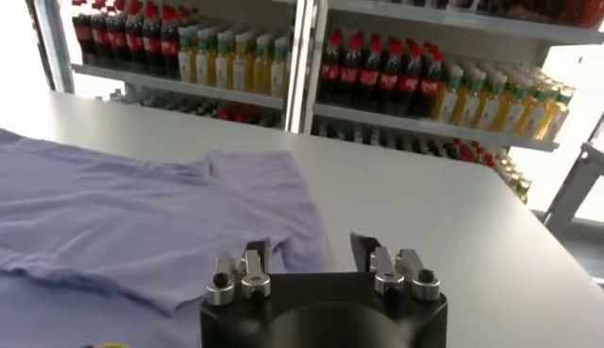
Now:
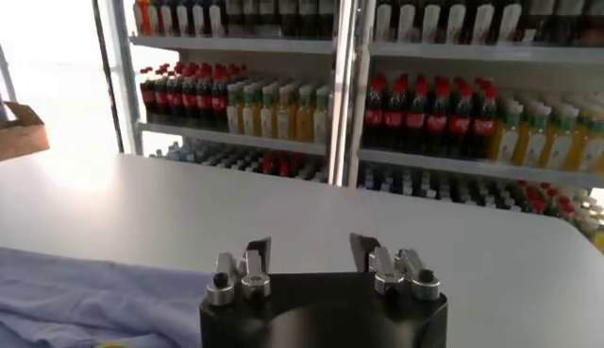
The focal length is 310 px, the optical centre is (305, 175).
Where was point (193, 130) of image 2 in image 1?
[139, 75]
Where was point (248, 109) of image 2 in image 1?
[202, 56]
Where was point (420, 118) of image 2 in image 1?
[373, 76]
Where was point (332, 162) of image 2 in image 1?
[288, 115]
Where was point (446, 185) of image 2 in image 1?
[393, 141]
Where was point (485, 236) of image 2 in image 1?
[426, 178]
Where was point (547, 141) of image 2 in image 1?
[480, 104]
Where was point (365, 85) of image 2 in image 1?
[322, 39]
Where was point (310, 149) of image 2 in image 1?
[266, 102]
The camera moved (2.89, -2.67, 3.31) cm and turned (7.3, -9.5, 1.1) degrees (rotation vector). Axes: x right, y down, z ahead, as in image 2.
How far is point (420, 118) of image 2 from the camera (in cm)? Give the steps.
Same point in image 1: (373, 76)
Lens distortion: small
Without the rotation = (373, 76) rotated by (-7.3, 9.5, -1.1) degrees = (425, 112)
Disparity in y = 112 - 118 = -6 px, too small to triangulate
Depth ≈ 104.0 cm
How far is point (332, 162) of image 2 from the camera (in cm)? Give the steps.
Same point in image 1: (288, 115)
Lens distortion: small
Without the rotation = (288, 115) rotated by (-7.3, 9.5, -1.1) degrees = (339, 155)
Disparity in x = 339 - 332 = 7 px, too small to triangulate
Depth ≈ 105.9 cm
